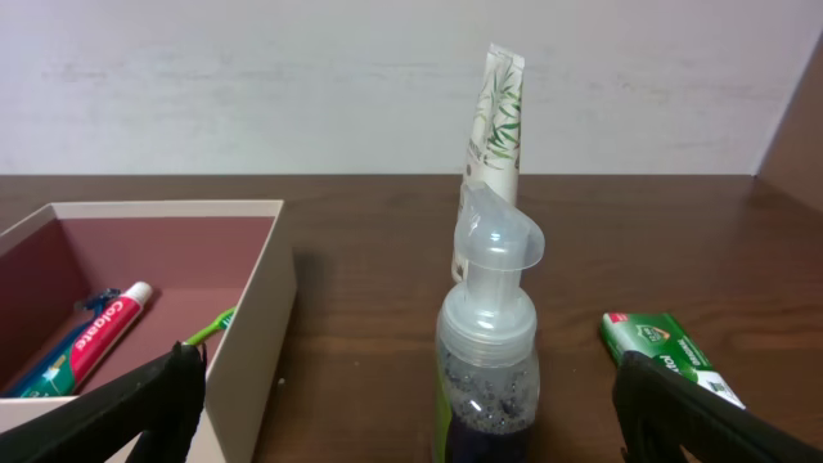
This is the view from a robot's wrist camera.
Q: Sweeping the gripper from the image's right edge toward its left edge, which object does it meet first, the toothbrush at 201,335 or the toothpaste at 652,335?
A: the toothpaste
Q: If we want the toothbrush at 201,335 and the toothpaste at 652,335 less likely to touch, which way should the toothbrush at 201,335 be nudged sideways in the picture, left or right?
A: left
